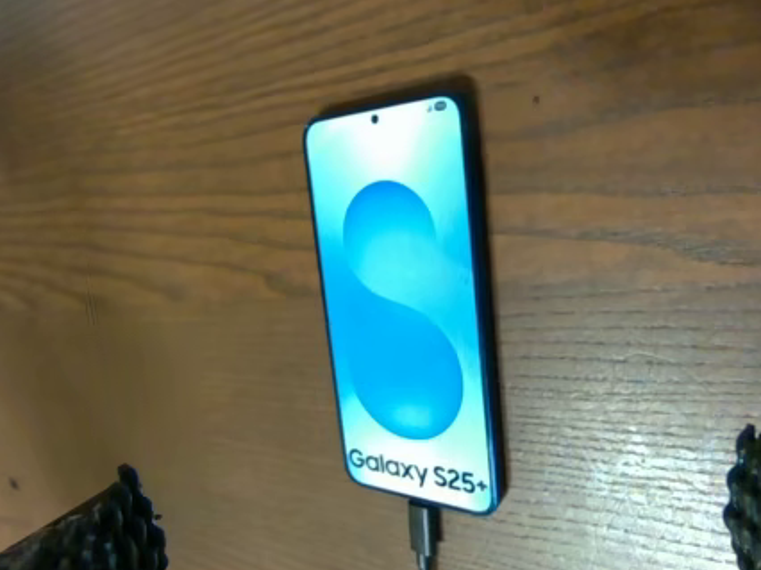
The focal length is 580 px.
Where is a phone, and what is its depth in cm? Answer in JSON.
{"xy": [390, 152], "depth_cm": 21.2}
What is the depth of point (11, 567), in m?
0.068
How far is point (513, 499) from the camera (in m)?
0.224
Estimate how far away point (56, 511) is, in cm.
44.6
